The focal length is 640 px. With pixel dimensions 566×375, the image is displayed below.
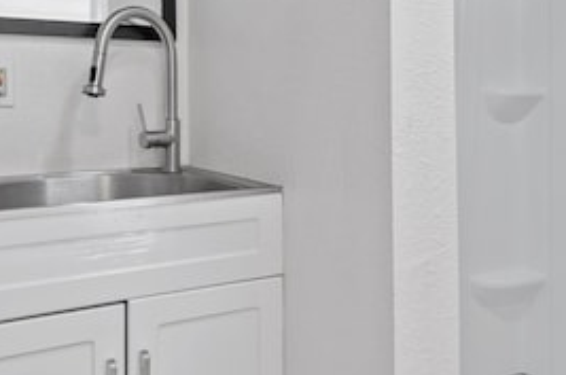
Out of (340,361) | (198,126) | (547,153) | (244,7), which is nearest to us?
(340,361)

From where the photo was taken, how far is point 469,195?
2182 mm

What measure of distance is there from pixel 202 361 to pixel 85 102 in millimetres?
729

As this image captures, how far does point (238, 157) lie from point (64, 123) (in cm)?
45

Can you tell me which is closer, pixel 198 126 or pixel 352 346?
pixel 352 346

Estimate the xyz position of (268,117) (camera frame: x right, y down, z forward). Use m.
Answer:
(-0.03, -0.15, 1.34)

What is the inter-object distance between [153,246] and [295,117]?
0.36 meters

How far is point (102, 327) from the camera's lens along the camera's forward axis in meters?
1.14

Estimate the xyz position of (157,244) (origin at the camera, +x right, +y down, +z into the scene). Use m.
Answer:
(-0.22, 0.10, 1.18)

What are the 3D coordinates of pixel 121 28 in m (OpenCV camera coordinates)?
(-0.41, -0.41, 1.62)

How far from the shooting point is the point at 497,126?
2.23 meters

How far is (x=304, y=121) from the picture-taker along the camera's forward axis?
123 centimetres

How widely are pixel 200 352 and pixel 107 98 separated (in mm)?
722

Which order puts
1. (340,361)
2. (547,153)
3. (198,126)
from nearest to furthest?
(340,361)
(198,126)
(547,153)

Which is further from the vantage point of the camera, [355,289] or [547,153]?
[547,153]

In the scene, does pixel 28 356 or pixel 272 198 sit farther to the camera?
pixel 272 198

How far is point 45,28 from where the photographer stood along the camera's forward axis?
1532 millimetres

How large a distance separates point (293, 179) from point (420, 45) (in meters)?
0.40

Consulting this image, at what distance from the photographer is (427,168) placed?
1.04 m

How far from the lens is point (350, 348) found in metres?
1.13

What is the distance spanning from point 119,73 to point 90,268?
680mm

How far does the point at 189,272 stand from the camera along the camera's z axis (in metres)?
1.21

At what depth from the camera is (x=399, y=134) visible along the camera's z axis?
3.28ft
